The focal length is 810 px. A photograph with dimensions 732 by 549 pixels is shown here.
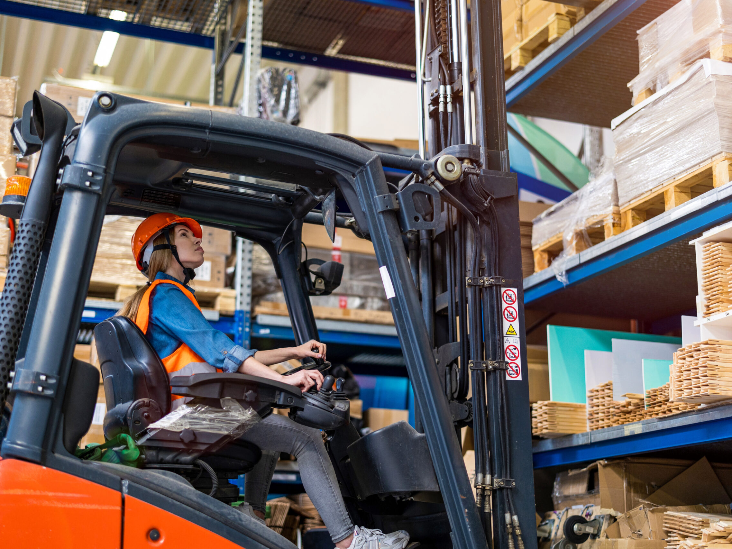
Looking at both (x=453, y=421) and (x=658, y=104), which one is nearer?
(x=453, y=421)

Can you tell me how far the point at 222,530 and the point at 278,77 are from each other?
550 centimetres

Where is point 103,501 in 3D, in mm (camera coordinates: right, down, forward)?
(-776, 672, 2402)

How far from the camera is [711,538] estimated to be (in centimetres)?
377

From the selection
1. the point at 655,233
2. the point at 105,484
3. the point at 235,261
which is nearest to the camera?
the point at 105,484

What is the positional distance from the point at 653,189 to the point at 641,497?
5.87 ft

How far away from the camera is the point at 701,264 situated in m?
4.02

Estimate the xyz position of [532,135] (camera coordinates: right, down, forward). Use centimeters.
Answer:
(161, -135, 784)

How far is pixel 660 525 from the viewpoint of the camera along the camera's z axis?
419 centimetres

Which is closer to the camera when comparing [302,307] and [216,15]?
[302,307]

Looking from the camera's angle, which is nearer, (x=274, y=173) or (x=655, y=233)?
(x=274, y=173)

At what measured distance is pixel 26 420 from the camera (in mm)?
2357

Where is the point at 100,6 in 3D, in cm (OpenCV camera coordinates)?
(-248, -250, 759)

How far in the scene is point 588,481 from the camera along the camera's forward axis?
507cm

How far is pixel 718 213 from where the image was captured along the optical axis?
13.0 feet

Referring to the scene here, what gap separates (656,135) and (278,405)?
2.82 m

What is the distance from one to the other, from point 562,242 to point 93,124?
144 inches

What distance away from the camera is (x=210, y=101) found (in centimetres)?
788

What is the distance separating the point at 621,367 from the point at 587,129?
15.3ft

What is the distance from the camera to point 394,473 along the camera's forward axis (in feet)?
10.2

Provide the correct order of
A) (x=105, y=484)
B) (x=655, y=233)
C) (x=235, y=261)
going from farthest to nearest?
(x=235, y=261)
(x=655, y=233)
(x=105, y=484)

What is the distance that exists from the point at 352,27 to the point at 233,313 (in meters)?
3.35

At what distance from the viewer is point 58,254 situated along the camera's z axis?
252cm
